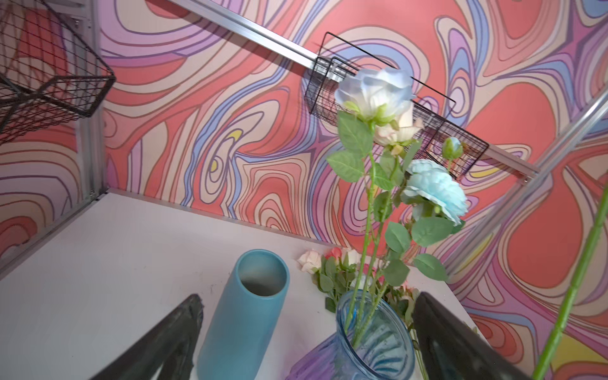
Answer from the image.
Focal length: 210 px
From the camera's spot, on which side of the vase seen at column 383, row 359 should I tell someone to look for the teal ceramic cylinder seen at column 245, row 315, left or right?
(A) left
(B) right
(A) left
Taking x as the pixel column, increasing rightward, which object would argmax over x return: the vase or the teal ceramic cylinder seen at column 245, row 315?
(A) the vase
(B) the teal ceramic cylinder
(A) the vase
